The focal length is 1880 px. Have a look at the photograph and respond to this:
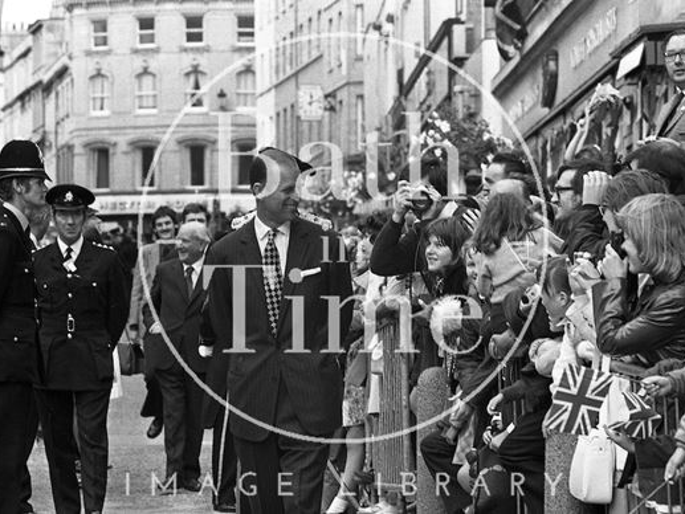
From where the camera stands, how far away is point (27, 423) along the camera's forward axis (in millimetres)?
11460

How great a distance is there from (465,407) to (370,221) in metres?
5.04

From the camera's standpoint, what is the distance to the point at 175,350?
15734mm

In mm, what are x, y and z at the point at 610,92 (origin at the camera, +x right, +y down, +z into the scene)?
(1667, -1027, 11712)

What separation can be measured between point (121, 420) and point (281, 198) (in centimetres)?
1171

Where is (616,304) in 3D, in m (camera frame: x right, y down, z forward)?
(1.14, 0.20, 7.81)

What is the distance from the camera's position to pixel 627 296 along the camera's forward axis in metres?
7.89

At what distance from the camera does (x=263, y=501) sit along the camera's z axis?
9.86 m

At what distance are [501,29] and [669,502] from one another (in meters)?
24.9

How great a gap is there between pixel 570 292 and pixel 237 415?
6.83 feet

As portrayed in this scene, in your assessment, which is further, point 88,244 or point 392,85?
point 392,85

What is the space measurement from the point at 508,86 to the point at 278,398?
24.7 meters

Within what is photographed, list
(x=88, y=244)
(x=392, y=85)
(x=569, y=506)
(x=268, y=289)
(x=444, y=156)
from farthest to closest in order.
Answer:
1. (x=392, y=85)
2. (x=444, y=156)
3. (x=88, y=244)
4. (x=268, y=289)
5. (x=569, y=506)

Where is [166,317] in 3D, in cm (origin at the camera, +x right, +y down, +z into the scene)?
(-150, 51, 1602)

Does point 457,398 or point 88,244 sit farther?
point 88,244

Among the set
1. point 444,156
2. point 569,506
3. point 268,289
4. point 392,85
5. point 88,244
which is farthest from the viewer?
point 392,85

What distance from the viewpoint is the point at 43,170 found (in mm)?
11765

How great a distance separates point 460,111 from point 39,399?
23.1m

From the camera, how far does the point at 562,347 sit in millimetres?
8688

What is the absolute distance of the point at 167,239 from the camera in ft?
60.7

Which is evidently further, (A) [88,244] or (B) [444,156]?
(B) [444,156]

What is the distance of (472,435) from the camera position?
1053 centimetres

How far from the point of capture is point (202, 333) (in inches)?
411
